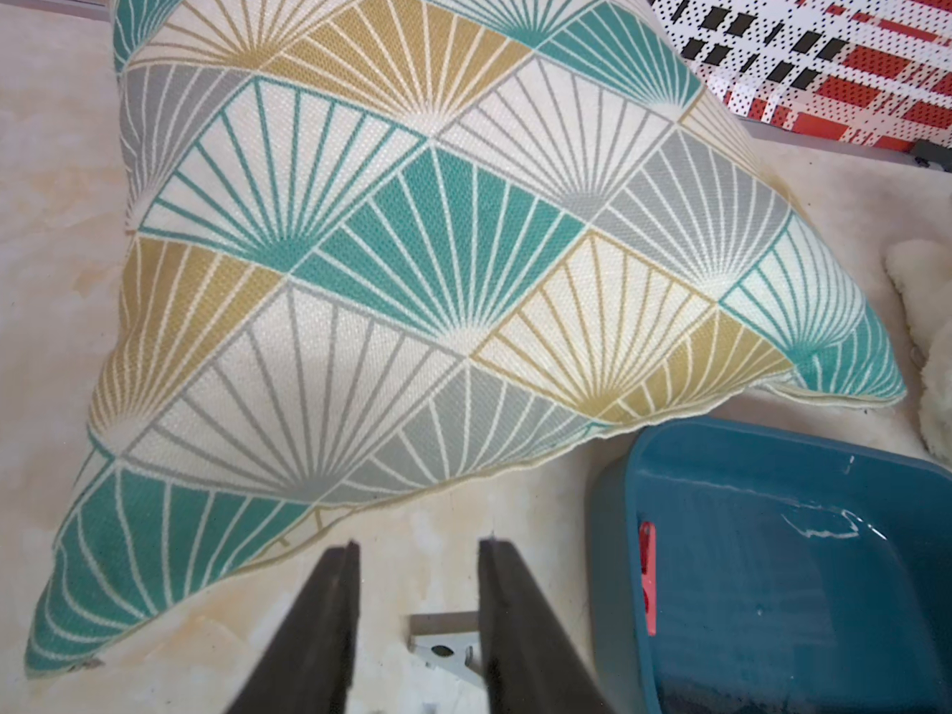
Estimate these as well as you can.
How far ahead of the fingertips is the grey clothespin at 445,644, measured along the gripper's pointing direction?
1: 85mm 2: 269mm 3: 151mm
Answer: 1: 85mm
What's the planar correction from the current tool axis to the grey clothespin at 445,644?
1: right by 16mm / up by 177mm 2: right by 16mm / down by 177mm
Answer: 2: right by 16mm / down by 177mm
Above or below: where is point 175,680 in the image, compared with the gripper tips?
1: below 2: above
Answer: 1: below
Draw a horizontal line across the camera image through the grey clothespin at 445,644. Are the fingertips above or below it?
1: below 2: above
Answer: 2: above
